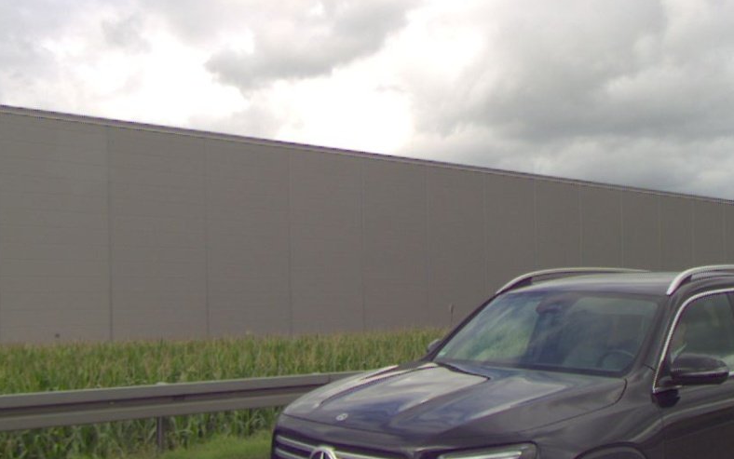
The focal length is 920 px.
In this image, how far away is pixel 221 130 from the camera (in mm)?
66472

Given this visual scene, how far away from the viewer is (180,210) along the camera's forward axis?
209 feet

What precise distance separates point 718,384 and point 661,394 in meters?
0.49

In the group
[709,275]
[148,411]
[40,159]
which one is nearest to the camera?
[709,275]

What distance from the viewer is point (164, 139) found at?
6331 cm

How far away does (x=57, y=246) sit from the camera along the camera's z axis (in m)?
57.6

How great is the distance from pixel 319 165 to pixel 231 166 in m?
8.31

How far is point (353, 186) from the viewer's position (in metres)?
74.4

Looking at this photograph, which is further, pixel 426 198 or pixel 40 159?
pixel 426 198

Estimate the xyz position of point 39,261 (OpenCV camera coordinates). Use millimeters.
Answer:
(-20359, 1888, 56795)

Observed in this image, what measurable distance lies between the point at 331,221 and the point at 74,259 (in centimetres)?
2128

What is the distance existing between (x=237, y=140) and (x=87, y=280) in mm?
15292

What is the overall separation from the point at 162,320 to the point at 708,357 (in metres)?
59.6

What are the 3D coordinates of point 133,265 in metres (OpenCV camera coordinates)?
(-15.54, 2.37, 61.09)

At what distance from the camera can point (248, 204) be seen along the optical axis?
2659 inches

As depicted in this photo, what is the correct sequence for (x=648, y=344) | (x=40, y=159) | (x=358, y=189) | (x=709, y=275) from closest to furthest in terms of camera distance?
(x=709, y=275)
(x=648, y=344)
(x=40, y=159)
(x=358, y=189)

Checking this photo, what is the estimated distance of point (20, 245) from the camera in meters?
56.2

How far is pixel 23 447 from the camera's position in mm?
13900

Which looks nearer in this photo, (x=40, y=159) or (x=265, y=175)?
(x=40, y=159)

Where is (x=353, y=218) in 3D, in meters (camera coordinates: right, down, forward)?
(-1.14, -0.82, 74.14)

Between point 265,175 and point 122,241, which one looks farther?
point 265,175

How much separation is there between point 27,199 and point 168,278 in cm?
1078

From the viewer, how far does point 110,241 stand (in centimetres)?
6005
